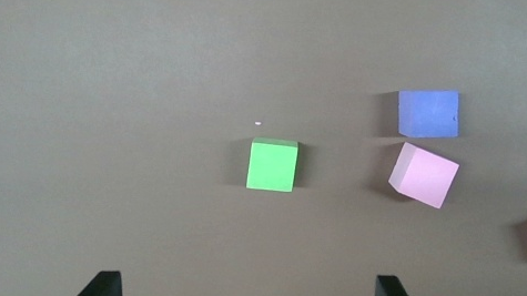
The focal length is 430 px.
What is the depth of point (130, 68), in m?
0.610
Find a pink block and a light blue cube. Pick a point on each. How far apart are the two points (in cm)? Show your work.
Pink block: at (422, 176), depth ≈ 54.7 cm
Light blue cube: at (426, 112), depth ≈ 54.0 cm
Difference in the image plane ≈ 8.2 cm
Depth difference = 54.7 - 54.0 = 0.7 cm
Straight-line distance = sqrt(difference in the image plane^2 + depth difference^2) = sqrt(8.2^2 + 0.7^2) = 8.2 cm
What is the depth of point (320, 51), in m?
0.597
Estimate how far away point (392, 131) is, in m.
0.604
